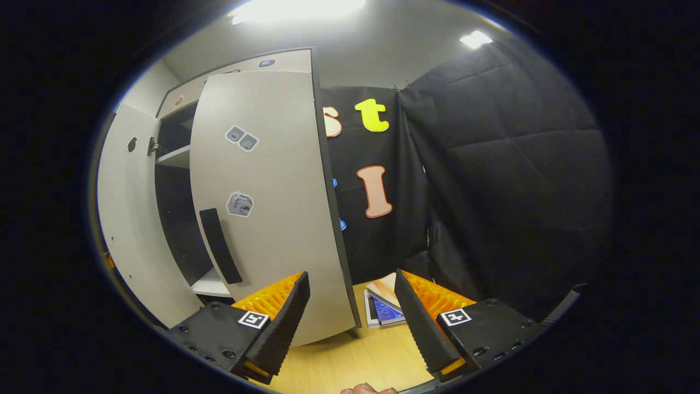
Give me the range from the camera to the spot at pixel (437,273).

The distance from the camera to the spot at pixel (437,273) is 34.0 inches.

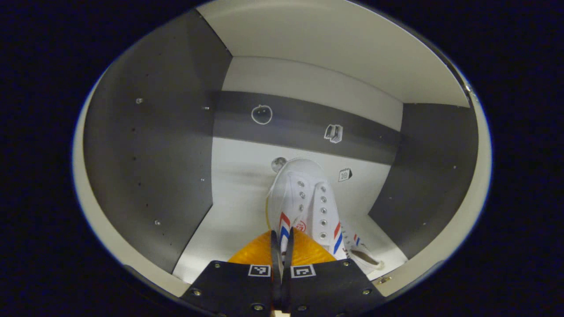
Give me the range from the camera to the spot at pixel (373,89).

The distance from the camera to the spot at pixel (373,89) is 7.8 inches.

